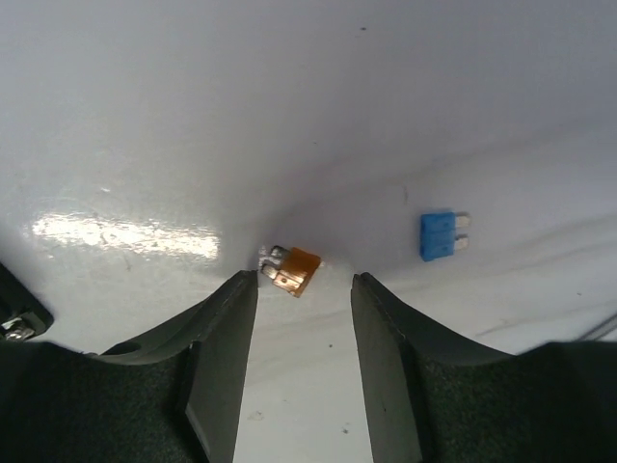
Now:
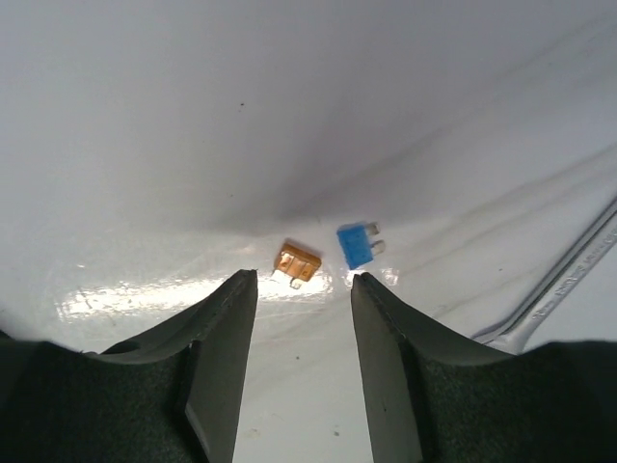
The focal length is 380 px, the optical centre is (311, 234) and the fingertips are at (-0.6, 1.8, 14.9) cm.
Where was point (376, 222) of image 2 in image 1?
[466, 213]
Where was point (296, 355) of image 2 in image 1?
[328, 342]
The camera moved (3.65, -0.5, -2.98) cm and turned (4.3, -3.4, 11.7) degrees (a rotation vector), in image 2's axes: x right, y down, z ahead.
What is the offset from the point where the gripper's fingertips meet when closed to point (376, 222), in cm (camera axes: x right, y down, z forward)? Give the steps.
In image 1: (466, 213)
Lens distortion: small
Without the rotation = (466, 213) rotated by (-4.3, 3.4, -11.7) degrees = (487, 207)
Shift in x = 487 - 376 = 111 px
Pixels from centre = 487 - 311 = 176 px
Depth = (focal length * move right - pixels from centre * move ahead) / shift = (380 * 3.65 - 176 * (-2.98)) / 111 = (1387 - (-524.48)) / 111 = 1911.48 / 111 = 17.2 cm
Right of the camera = (x - centre x) * depth / focal length = (376 - 311) * 17.2 / 380 = 2.9 cm
Down from the camera = (y - centre y) * depth / focal length = (222 - 234) * 17.2 / 380 = -0.5 cm
From the fingertips = (right, down, depth) - fingertips = (2.9, -0.5, 17.2) - (-0.6, 1.8, 14.9) = (3.5, -2.3, 2.3) cm
Is that point where the fingertips would close? no
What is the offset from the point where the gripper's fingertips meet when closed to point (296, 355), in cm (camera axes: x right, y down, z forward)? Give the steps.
In image 1: (328, 342)
Lens distortion: small
Without the rotation = (328, 342) rotated by (-4.3, 3.4, -11.7) degrees = (376, 366)
Shift in x = 376 - 296 = 80 px
Pixels from centre = 376 - 311 = 65 px
Depth = (focal length * move right - pixels from centre * move ahead) / shift = (380 * 3.65 - 65 * (-2.98)) / 80 = (1387 - (-193.7)) / 80 = 1580.7 / 80 = 19.8 cm
Right of the camera = (x - centre x) * depth / focal length = (296 - 311) * 19.8 / 380 = -0.8 cm
Down from the camera = (y - centre y) * depth / focal length = (355 - 234) * 19.8 / 380 = 6.3 cm
From the fingertips = (right, down, depth) - fingertips = (-0.8, 6.3, 19.8) - (-0.6, 1.8, 14.9) = (-0.2, 4.5, 4.9) cm
Is that point where the fingertips would close? no
